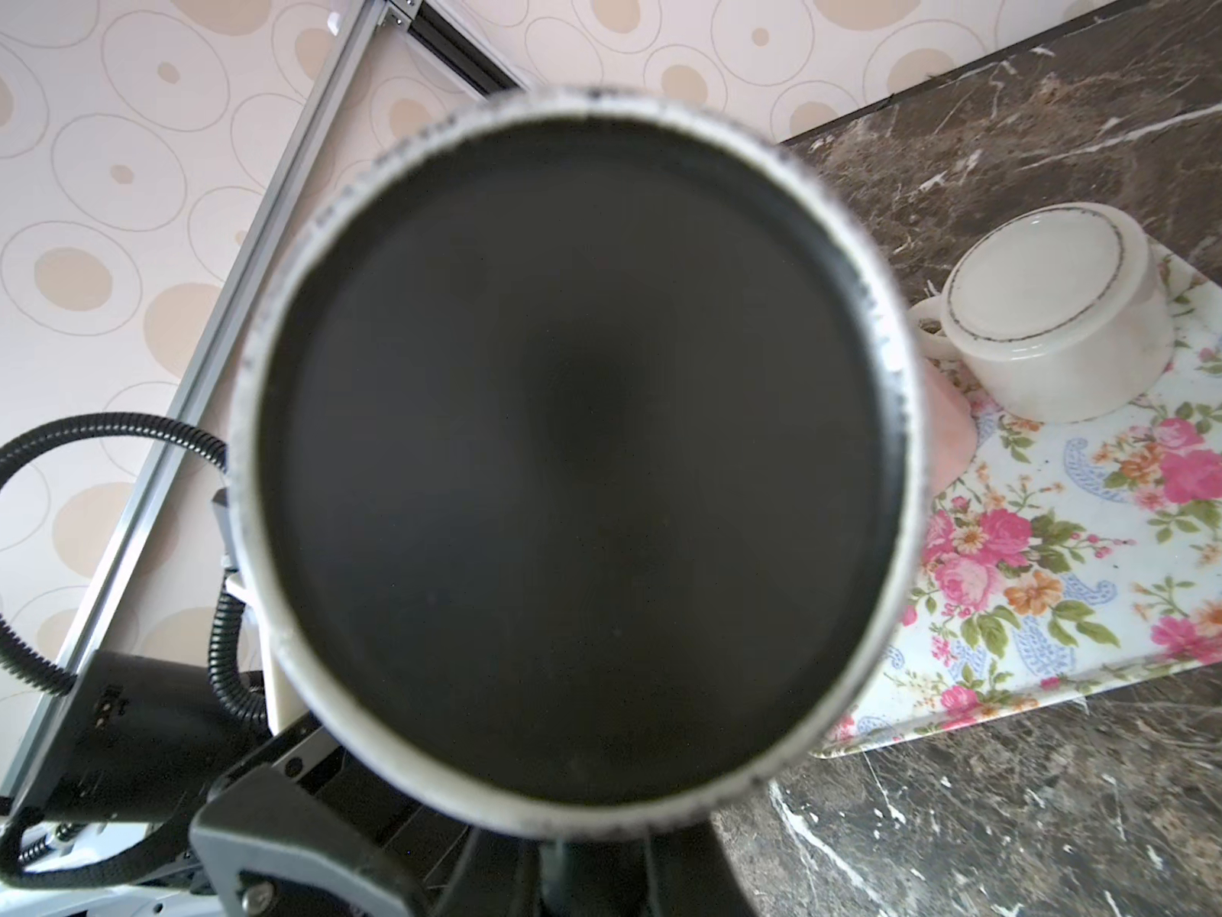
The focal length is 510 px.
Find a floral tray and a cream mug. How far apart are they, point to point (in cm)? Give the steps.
Floral tray: at (1128, 552), depth ~ 25.5 cm
Cream mug: at (1052, 313), depth ~ 24.4 cm
Gap across the image ~ 11.9 cm
Depth gap = 25.5 - 24.4 = 1.1 cm
Straight-line distance = sqrt(gap across the image**2 + depth gap**2) = sqrt(11.9**2 + 1.1**2) = 12.0 cm
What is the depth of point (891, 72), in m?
0.49
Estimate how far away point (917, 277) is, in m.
0.40
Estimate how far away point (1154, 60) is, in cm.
32.1
